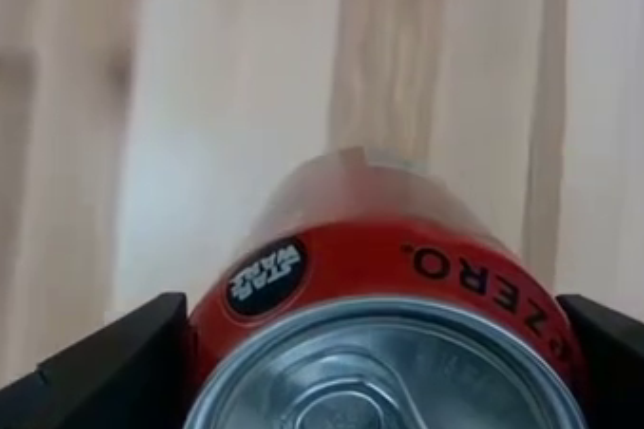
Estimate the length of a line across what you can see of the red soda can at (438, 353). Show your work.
Real span ≈ 5.2 cm
Endpoints: (196, 353), (578, 353)
Span in the image = 578 - 196 = 382 px
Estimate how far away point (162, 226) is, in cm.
27.3
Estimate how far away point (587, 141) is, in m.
0.271
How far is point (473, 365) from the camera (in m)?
0.077
